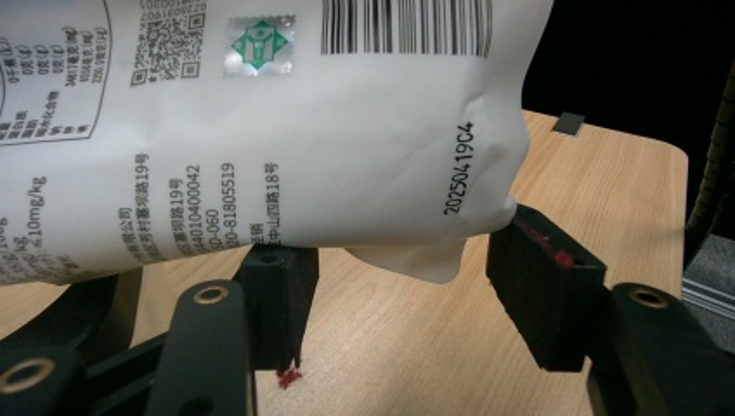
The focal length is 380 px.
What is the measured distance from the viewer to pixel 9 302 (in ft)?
0.62

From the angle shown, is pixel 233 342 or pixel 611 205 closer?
pixel 233 342

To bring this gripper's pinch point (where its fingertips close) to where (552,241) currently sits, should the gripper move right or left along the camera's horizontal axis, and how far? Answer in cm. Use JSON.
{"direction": "right", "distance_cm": 2.8}

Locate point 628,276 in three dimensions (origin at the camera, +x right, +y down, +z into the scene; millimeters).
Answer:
(141, 36, 201)

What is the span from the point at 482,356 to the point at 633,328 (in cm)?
11.8

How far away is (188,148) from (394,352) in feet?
0.44

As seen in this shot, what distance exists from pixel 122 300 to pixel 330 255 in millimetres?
139

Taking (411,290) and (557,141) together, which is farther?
(557,141)

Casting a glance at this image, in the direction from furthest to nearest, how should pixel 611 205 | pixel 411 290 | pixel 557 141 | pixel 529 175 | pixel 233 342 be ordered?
pixel 557 141 → pixel 529 175 → pixel 611 205 → pixel 411 290 → pixel 233 342

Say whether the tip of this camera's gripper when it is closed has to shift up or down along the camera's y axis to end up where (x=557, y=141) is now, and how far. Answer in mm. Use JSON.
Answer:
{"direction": "up", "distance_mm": 65}

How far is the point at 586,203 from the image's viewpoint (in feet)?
0.83

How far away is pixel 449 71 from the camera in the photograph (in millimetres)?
66

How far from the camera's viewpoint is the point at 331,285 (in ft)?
0.65

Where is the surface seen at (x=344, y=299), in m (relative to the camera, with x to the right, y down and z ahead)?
(-0.013, 0.045, 0.191)

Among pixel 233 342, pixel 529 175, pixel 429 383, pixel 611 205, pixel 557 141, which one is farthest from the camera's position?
pixel 557 141

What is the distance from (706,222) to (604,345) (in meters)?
0.21

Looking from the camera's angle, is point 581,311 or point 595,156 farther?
point 595,156

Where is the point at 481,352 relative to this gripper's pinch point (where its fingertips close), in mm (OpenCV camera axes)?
(41, 58, 55)

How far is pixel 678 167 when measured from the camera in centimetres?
28.6

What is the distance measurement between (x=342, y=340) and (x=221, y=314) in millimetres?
121

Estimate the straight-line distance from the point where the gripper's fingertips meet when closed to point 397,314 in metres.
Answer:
0.09

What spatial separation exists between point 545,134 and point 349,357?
0.27m

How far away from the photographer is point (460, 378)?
158 millimetres

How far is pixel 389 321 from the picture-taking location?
0.18 meters

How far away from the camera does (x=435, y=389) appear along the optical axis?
15.5 cm

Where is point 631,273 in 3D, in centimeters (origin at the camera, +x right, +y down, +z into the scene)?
(14.4, 3.4, 20.3)

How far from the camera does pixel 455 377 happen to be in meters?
0.16
